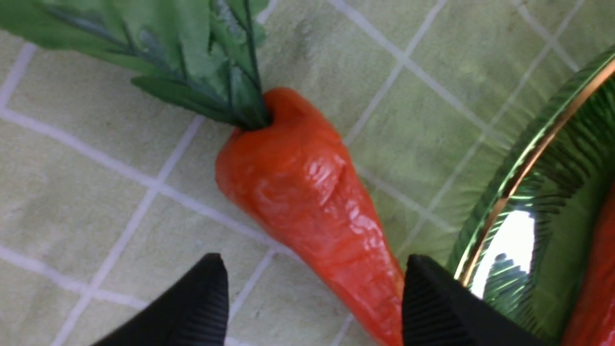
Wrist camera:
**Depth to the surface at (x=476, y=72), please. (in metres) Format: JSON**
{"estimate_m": 0.163}

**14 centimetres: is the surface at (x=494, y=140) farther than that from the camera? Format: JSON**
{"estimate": true}

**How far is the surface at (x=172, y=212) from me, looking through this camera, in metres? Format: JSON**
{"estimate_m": 0.146}

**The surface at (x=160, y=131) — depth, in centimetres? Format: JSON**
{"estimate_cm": 13.7}

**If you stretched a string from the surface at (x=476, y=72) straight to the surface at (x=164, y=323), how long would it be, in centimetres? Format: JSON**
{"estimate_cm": 13.9}

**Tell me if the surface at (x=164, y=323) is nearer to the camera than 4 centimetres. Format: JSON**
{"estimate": false}

